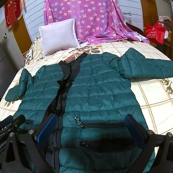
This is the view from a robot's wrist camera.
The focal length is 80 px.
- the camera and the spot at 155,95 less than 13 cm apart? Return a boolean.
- false
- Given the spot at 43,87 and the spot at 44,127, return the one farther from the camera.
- the spot at 43,87
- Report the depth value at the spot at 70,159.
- ~11.1 cm
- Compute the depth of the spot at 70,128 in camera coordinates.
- ~16.9 cm
